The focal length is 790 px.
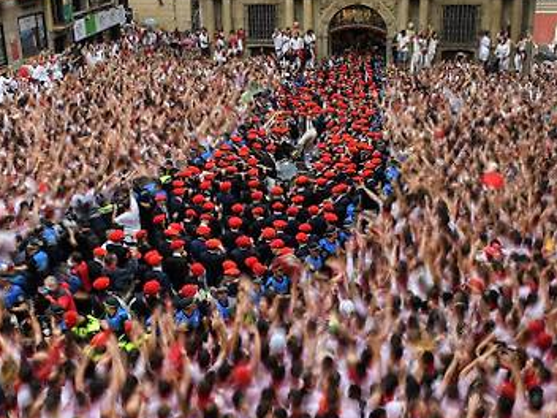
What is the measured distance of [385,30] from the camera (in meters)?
27.8

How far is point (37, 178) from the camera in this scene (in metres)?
12.5

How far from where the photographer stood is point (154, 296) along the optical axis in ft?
29.4

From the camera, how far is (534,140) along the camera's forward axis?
14342 millimetres

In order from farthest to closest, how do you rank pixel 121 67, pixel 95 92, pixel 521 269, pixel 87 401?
1. pixel 121 67
2. pixel 95 92
3. pixel 521 269
4. pixel 87 401

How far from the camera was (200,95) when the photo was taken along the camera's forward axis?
1882 centimetres

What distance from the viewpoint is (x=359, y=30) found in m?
29.4

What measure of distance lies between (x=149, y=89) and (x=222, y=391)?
1329 centimetres

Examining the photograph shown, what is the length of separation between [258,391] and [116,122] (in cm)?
985

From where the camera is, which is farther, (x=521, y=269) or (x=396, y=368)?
(x=521, y=269)

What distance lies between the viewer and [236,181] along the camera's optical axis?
12444 mm

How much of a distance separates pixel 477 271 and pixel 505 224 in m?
1.71

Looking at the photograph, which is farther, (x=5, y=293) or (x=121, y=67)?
(x=121, y=67)

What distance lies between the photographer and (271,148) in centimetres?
1556

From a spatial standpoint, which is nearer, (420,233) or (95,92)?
(420,233)

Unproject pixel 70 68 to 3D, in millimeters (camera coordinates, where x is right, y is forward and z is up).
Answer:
(-6477, 24522, 4361)

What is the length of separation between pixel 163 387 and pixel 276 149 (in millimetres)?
9662

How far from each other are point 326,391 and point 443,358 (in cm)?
135

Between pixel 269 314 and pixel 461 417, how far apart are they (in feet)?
7.59

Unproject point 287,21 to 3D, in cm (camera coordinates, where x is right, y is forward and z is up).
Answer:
(30, 2713, 647)

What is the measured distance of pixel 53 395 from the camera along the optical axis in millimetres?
6527

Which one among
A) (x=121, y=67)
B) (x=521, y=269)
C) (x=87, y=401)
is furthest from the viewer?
(x=121, y=67)

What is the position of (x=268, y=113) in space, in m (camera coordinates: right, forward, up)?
(-0.24, 18.66, 2.27)
